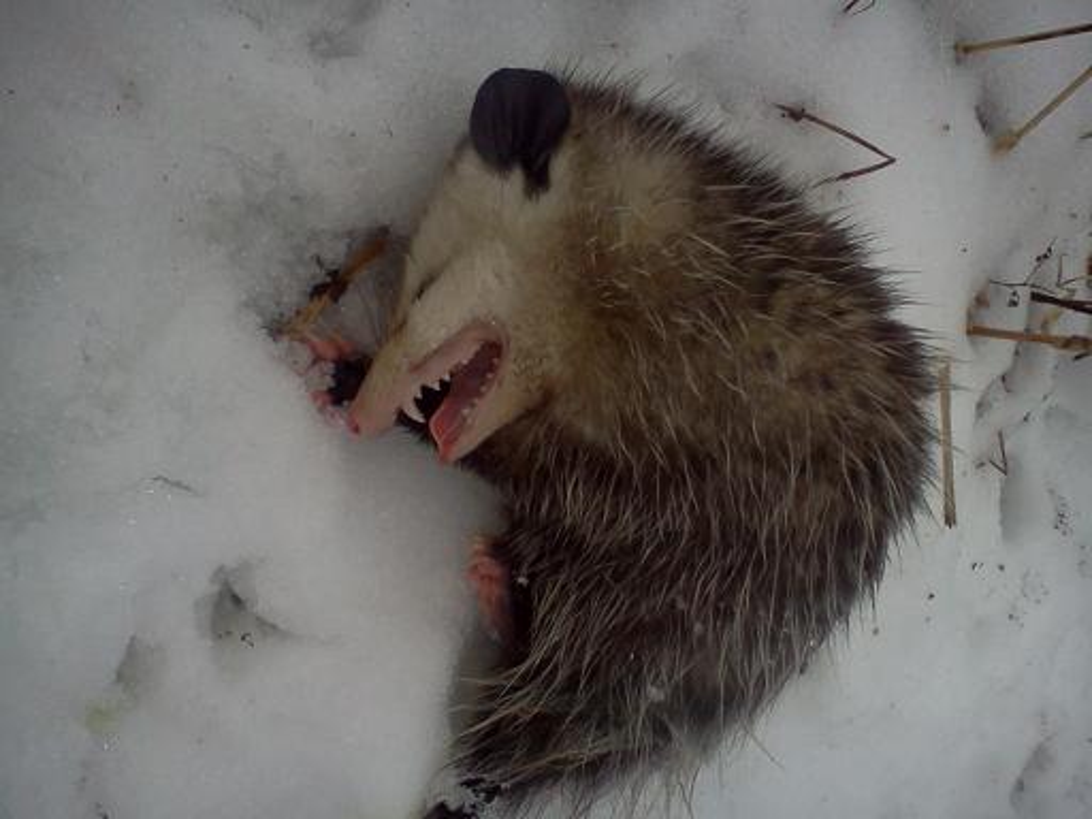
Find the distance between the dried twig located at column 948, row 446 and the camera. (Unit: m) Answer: 0.675 m
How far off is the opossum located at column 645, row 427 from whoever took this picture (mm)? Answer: 583 mm
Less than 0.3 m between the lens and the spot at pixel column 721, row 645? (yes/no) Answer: No
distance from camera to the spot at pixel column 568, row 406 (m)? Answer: 0.587 m
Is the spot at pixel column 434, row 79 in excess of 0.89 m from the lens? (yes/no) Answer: No
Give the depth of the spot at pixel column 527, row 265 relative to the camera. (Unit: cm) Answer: 57.0 cm
